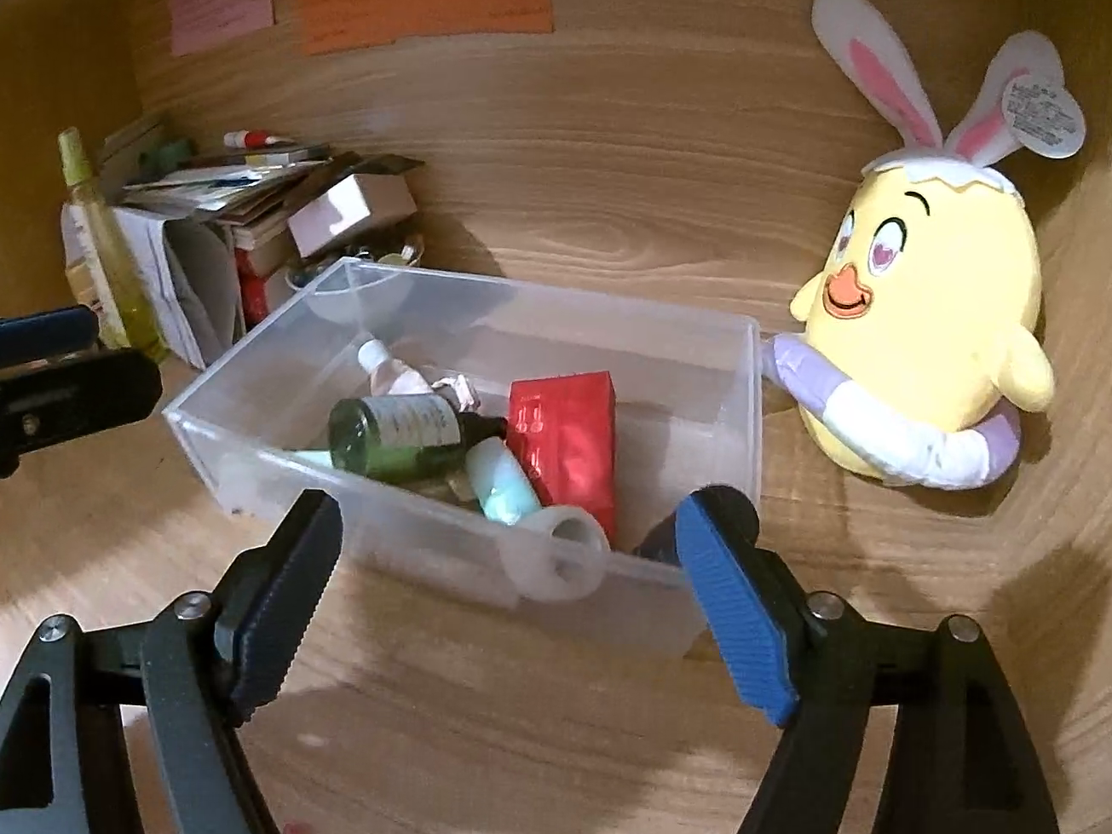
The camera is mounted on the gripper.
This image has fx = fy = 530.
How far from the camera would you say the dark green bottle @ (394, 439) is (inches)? 9
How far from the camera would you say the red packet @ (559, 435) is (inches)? 10
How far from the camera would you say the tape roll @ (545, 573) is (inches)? 7
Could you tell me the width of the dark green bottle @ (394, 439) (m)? 0.04
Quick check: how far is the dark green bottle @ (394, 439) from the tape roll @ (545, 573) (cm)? 9
